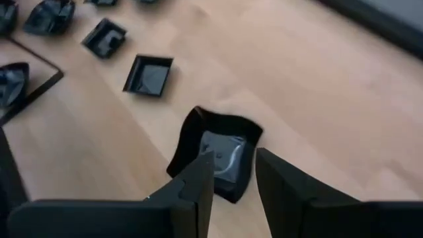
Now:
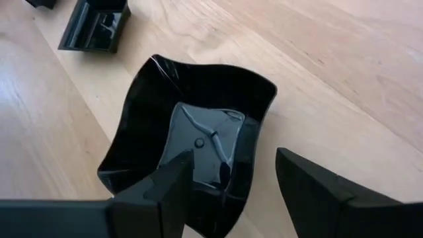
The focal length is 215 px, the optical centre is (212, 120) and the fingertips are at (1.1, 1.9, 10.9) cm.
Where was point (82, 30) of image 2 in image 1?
[135, 77]
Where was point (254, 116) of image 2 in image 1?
[251, 141]
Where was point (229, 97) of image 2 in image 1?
[237, 131]
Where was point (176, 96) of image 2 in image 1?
[205, 127]
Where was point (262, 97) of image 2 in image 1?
[255, 133]
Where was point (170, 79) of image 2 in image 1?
[204, 119]
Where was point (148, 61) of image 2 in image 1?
[192, 110]
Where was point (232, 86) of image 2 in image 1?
[240, 125]
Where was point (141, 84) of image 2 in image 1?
[190, 123]
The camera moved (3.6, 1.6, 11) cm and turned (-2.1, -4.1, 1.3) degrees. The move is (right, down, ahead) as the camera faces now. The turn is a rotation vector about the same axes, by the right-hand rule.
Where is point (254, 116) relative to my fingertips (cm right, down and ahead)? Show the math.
Match in image 1: (251, 141)
Lens distortion: small
Without the rotation = (251, 141) rotated by (2.1, 4.1, -1.3) degrees = (267, 132)
Disparity in y = 132 - 116 = 16 px
Pixels from centre = 132 - 120 = 12 px
Depth = (focal length * move down - pixels from centre * move ahead) / disparity = (215 * 1.6 - 12 * 11) / 16 = (344 - 132) / 16 = 212 / 16 = 13.2 cm
Right of the camera = (x - centre x) * depth / focal length = (254 - 212) * 13.2 / 215 = 2.6 cm
Down from the camera = (y - centre y) * depth / focal length = (116 - 120) * 13.2 / 215 = -0.2 cm
From the fingertips = (right, down, depth) - fingertips = (2.6, -0.2, 13.2) - (1.1, 1.9, 10.9) = (1.5, -2.1, 2.3) cm
Between the fingers? no
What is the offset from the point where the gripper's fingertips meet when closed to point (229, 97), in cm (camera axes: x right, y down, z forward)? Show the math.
Match in image 1: (237, 131)
Lens distortion: small
Without the rotation = (237, 131) rotated by (2.1, 4.1, -1.3) degrees = (253, 122)
Disparity in y = 122 - 97 = 25 px
Pixels from centre = 122 - 120 = 2 px
Depth = (focal length * move down - pixels from centre * move ahead) / disparity = (215 * 1.6 - 2 * 11) / 25 = (344 - 22) / 25 = 322 / 25 = 12.9 cm
Right of the camera = (x - centre x) * depth / focal length = (229 - 212) * 12.9 / 215 = 1.0 cm
Down from the camera = (y - centre y) * depth / focal length = (97 - 120) * 12.9 / 215 = -1.4 cm
From the fingertips = (right, down, depth) - fingertips = (1.0, -1.4, 12.9) - (1.1, 1.9, 10.9) = (-0.1, -3.3, 2.0) cm
Between the fingers? no
